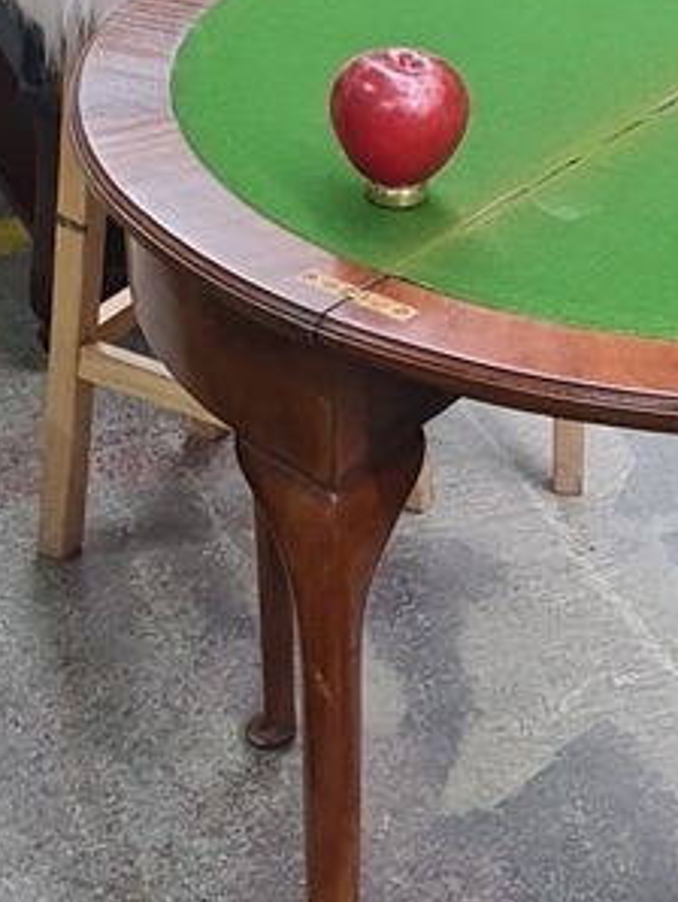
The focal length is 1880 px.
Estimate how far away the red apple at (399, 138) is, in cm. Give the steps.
Edges: (399, 47), (399, 209)
True span ≈ 10.3 cm
Apparent span = 209 - 47 = 162 px
Depth = focal length * true span / apparent span = 1880 * 10.3 / 162 = 119.5 cm
